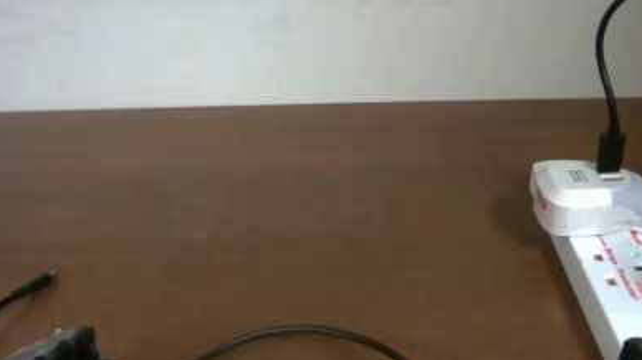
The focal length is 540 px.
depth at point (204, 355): 31.9 cm
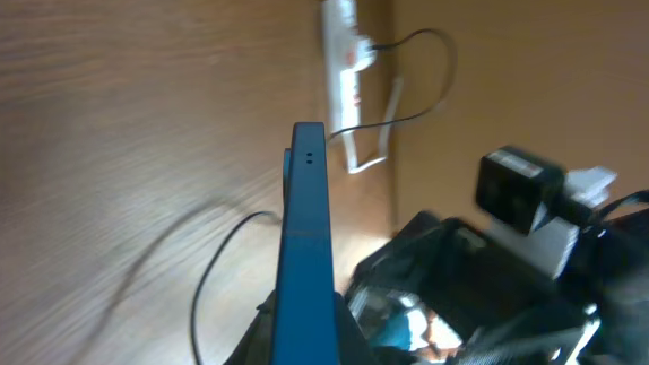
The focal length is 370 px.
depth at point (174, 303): 32.7 cm
